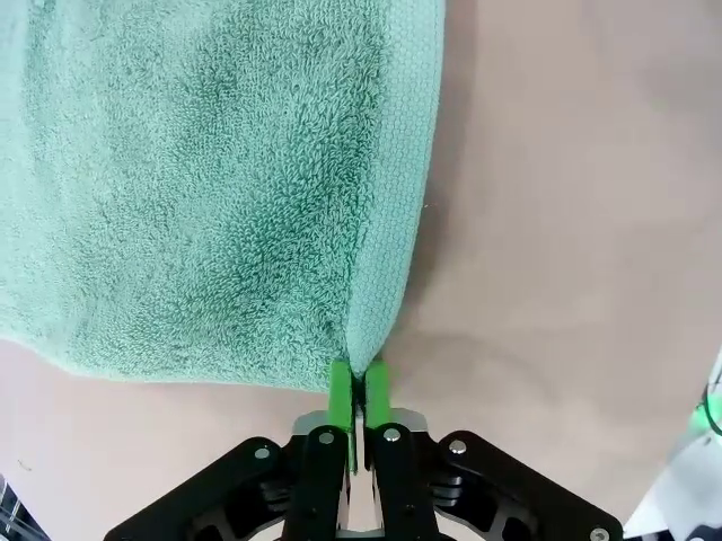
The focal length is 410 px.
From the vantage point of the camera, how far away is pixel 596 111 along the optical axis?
0.110 meters

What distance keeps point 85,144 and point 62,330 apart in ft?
0.317

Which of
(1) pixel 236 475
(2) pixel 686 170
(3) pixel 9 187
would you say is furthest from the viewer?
(3) pixel 9 187

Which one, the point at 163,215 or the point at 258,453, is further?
the point at 163,215

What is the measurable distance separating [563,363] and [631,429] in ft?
0.202

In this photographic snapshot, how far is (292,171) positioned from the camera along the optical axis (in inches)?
5.11

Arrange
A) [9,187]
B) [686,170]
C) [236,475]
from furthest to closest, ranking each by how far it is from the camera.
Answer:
[9,187], [686,170], [236,475]

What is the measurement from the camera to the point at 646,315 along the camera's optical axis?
133 millimetres

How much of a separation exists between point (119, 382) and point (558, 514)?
20.3 centimetres

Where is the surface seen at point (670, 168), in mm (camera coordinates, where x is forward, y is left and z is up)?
(111, -110, 39)

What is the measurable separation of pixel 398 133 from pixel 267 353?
3.74 inches

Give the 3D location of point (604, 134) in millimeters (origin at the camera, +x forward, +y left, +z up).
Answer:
(112, -80, 47)

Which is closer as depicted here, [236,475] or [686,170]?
[236,475]

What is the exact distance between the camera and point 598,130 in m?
0.112

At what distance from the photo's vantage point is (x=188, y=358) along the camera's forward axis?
164 millimetres

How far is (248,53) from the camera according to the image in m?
0.117

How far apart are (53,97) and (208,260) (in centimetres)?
10.2

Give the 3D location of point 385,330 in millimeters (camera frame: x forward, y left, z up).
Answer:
(141, -9, -18)

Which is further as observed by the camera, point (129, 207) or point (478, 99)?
point (129, 207)

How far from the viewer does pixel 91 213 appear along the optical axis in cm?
14.4

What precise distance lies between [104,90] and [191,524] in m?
0.150

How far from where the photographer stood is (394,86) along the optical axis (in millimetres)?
113

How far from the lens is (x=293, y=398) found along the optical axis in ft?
0.549
